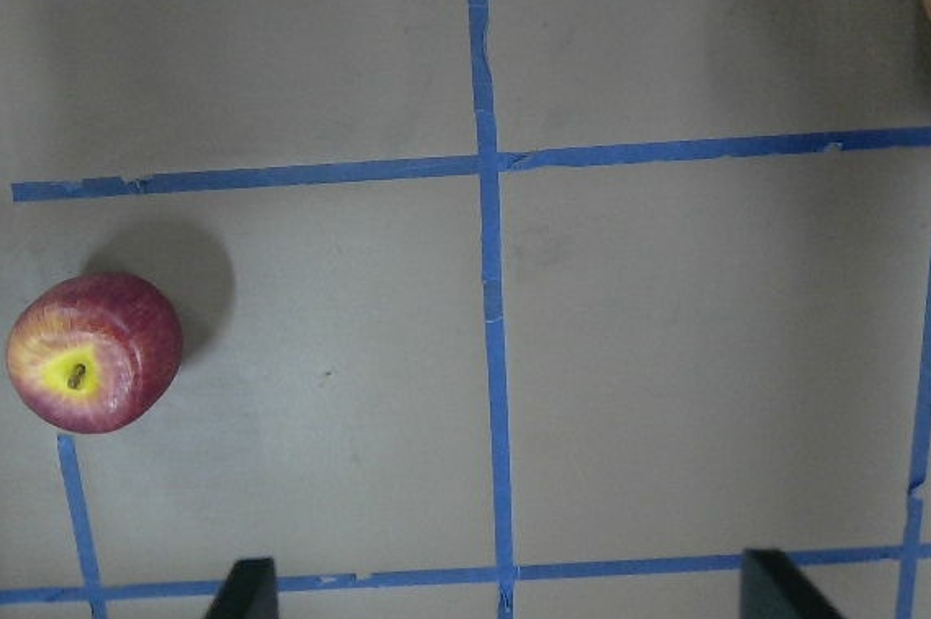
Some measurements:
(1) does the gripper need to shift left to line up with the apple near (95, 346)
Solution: Yes
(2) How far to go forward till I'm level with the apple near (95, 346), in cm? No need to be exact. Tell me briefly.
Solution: The gripper's remaining advance to be level with the apple near (95, 346) is 19cm.
